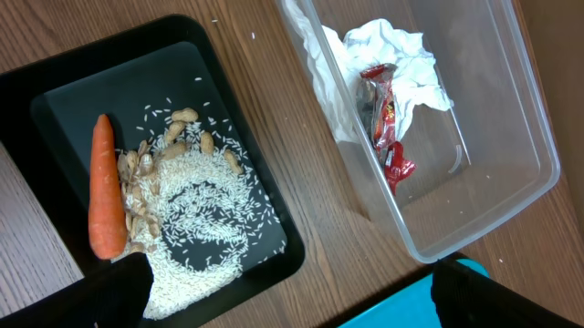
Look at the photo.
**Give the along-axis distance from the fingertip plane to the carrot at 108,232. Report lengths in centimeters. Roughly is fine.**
14 cm

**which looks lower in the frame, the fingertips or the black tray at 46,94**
the fingertips

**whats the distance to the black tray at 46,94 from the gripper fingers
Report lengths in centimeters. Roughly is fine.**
31 cm

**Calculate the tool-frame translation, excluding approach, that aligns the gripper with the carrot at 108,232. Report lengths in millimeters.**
left: 169 mm / down: 101 mm

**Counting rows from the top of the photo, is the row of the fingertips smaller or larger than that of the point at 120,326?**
smaller

